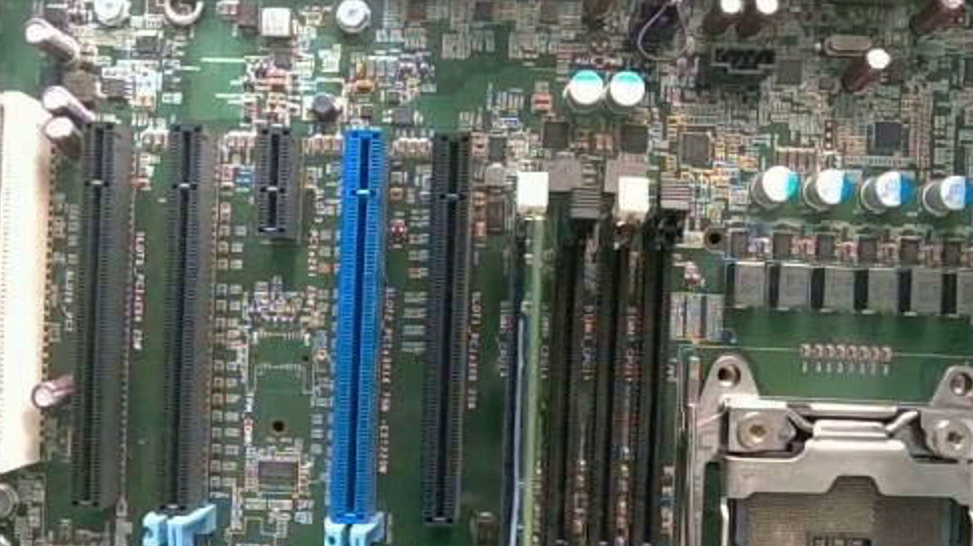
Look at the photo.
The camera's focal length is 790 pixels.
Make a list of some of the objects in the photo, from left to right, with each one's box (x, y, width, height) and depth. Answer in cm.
- white plastic connector: [517, 172, 32, 46]; 17.2 cm
- white plastic connector: [615, 176, 34, 50]; 17.1 cm

